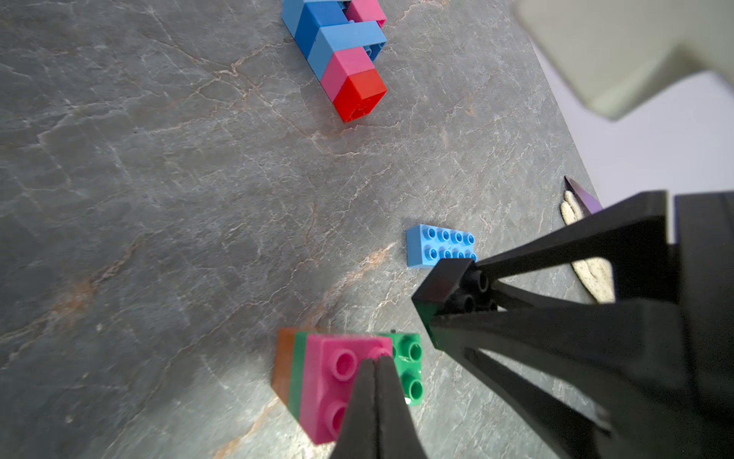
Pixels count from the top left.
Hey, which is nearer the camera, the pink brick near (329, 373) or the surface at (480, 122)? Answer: pink brick near (329, 373)
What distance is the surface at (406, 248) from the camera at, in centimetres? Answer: 22.5
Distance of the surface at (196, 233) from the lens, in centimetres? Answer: 14.9
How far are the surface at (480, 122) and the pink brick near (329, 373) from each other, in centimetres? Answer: 34.2
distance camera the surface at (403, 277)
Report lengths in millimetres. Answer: 216
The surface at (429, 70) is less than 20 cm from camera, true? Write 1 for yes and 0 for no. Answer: 0
